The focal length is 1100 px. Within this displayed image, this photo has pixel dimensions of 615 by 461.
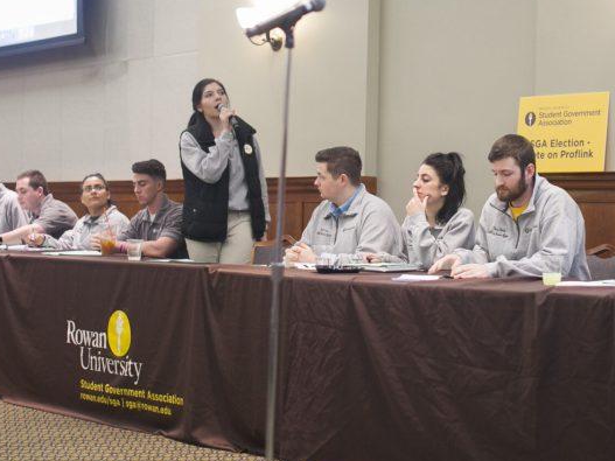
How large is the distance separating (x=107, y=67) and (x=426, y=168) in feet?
14.2

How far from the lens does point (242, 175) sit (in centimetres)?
496

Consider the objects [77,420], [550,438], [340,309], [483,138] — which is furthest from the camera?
[483,138]

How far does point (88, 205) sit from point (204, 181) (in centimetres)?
177

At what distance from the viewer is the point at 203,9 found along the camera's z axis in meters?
7.29

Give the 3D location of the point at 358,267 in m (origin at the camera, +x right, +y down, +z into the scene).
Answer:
(0.18, 0.13, 3.76)

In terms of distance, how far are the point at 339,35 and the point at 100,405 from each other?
2897 mm

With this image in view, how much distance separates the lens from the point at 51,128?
28.5 ft

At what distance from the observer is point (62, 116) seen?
28.1ft

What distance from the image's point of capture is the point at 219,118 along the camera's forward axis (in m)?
4.87

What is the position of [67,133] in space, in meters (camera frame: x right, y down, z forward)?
(-1.81, -0.74, 8.53)

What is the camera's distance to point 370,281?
10.8 ft

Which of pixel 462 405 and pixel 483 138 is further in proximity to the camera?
pixel 483 138

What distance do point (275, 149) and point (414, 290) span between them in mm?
3651

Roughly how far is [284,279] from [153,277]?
71 cm

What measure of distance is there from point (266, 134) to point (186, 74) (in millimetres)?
1005

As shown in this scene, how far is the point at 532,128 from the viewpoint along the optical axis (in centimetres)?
539

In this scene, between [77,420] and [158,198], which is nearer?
[77,420]

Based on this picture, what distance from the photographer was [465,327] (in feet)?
9.93

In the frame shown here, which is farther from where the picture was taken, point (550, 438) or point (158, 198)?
point (158, 198)

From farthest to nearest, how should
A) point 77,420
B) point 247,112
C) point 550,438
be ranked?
point 247,112, point 77,420, point 550,438

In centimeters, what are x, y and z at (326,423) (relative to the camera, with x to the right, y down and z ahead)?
(6, 60, 346)

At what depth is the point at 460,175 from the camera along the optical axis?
4462mm
